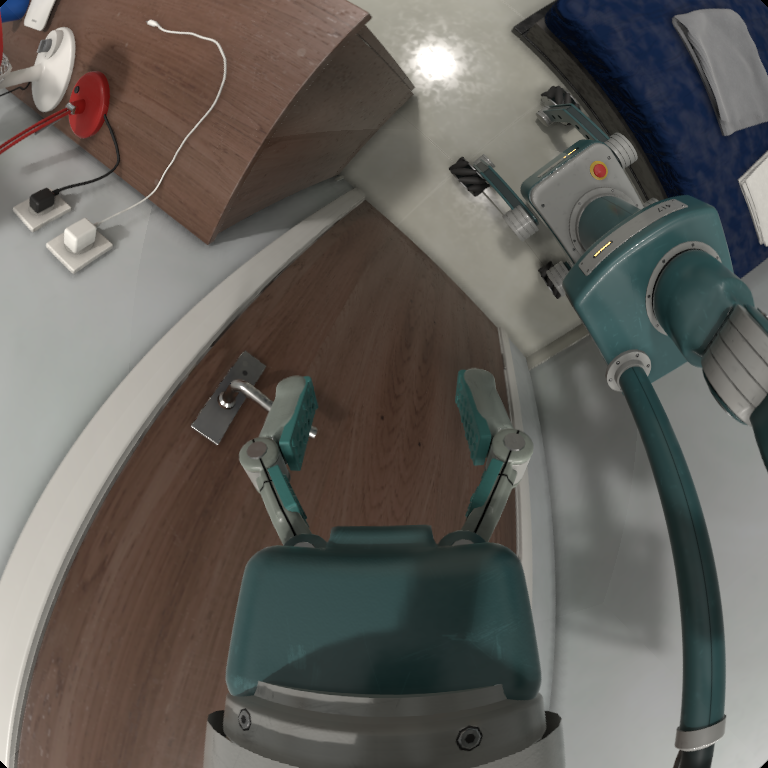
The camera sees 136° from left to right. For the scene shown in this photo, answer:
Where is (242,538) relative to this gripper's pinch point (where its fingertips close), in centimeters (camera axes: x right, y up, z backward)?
(-16.6, -17.5, -20.5)

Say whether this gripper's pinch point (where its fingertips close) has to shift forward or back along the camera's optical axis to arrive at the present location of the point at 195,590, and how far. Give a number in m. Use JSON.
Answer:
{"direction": "forward", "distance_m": 0.136}

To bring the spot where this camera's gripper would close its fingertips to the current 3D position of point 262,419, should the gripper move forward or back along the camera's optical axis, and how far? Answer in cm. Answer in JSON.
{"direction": "forward", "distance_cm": 30.3}

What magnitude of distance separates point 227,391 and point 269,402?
0.058 m

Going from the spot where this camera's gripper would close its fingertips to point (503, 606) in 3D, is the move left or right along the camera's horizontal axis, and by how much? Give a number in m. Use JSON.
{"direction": "right", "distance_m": 0.020}

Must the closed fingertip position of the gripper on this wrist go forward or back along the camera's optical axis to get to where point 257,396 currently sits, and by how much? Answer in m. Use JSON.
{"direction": "forward", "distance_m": 0.242}

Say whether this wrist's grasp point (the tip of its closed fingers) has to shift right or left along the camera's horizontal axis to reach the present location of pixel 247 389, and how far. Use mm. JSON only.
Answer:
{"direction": "left", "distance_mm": 160}

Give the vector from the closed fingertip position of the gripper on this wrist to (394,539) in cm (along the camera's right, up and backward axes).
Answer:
(0.2, -2.6, 6.0)

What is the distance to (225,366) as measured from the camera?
0.418 m

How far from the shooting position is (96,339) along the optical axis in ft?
0.945

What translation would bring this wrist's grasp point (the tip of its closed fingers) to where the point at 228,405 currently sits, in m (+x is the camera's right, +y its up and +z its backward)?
(-0.200, -0.023, -0.264)

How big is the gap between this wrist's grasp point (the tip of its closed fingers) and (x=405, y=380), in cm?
57.6

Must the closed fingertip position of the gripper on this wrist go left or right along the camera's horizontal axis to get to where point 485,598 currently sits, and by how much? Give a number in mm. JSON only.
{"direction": "right", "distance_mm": 17}

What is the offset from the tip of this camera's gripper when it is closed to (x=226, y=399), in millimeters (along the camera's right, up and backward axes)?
(-199, -14, -256)

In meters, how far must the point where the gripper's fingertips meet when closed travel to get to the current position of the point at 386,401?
0.499

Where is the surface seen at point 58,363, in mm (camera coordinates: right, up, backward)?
(-378, 24, -241)

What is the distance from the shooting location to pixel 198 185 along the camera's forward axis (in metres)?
0.397

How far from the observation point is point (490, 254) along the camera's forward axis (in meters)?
1.158
